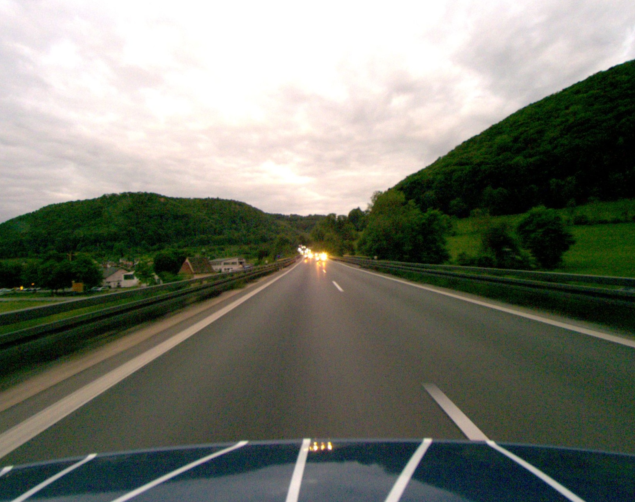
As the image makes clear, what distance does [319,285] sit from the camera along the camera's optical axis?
71.8 feet

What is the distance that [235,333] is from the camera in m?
8.04

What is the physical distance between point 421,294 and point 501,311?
473cm

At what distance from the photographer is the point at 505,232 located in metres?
75.2

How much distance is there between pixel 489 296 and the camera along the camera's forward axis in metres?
12.3

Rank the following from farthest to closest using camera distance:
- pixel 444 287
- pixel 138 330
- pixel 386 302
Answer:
pixel 444 287, pixel 386 302, pixel 138 330

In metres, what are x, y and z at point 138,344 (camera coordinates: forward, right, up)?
(7.19, -3.67, -1.92)

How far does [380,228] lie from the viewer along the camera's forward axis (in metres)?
73.4

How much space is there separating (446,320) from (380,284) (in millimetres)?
11465

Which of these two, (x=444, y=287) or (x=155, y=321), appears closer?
(x=155, y=321)

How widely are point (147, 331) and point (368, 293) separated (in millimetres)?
10369

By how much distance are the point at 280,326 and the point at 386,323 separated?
2.71 meters

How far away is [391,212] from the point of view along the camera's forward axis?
66933 millimetres

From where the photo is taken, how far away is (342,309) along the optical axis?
1189 cm

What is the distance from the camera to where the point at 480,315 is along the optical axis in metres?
9.94

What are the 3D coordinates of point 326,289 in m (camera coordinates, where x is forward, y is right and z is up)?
(19.13, 0.47, -2.06)

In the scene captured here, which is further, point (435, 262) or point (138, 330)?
point (435, 262)

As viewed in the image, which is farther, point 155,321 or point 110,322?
point 155,321

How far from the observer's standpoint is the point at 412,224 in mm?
65388

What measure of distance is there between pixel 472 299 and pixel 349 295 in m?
5.08

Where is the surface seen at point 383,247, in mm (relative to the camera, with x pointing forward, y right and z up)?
(65167, 11855, 645)

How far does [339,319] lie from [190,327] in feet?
13.0

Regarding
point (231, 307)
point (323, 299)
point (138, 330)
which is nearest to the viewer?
point (138, 330)
